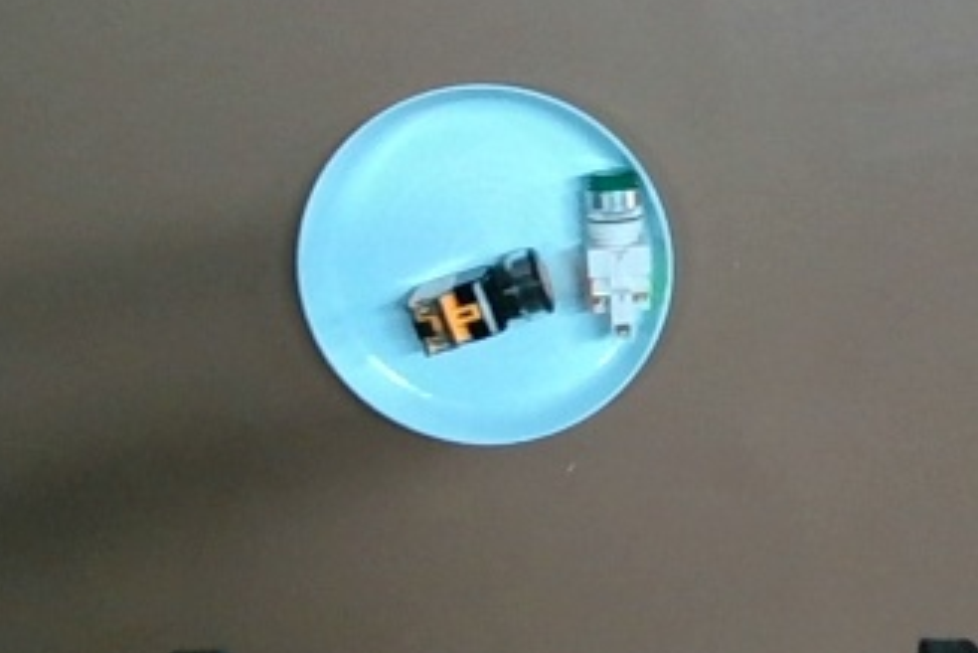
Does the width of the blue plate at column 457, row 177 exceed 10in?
Nope.

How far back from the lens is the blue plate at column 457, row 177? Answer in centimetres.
57.9

